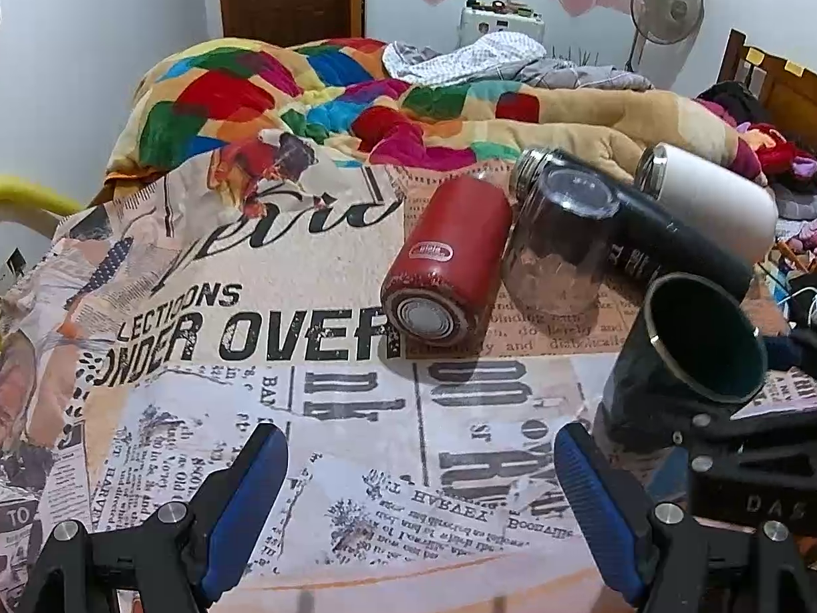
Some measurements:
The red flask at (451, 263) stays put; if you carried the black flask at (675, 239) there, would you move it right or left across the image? left
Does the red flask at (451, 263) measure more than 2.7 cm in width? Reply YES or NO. YES
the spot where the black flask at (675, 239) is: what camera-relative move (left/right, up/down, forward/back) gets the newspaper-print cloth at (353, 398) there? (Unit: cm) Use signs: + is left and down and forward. (-21.7, -10.1, 1.8)
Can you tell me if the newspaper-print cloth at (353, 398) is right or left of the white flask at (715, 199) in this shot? left
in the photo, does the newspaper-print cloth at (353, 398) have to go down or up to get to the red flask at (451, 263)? up
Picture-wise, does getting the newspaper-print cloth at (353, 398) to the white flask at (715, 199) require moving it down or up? up
